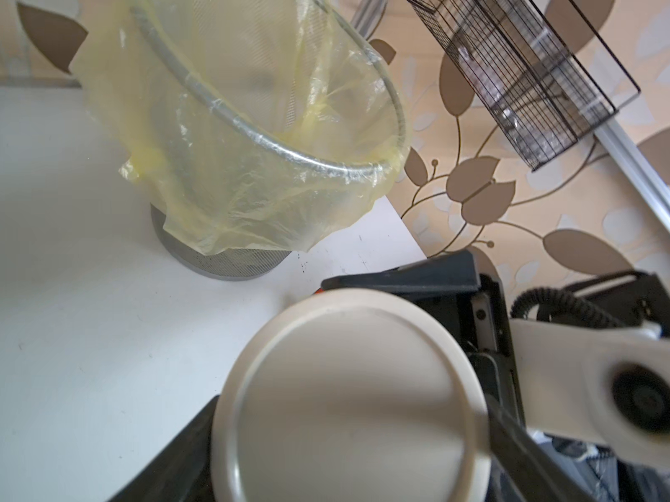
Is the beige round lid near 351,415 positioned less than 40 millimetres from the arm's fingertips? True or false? True.
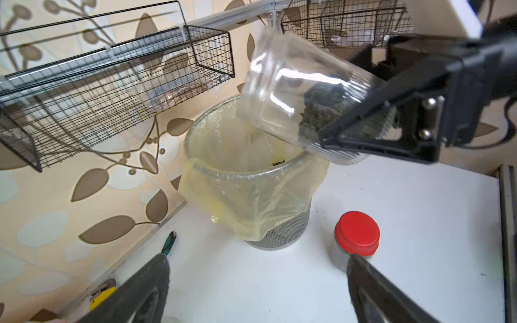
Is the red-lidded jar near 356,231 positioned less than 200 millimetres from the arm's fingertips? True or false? False.
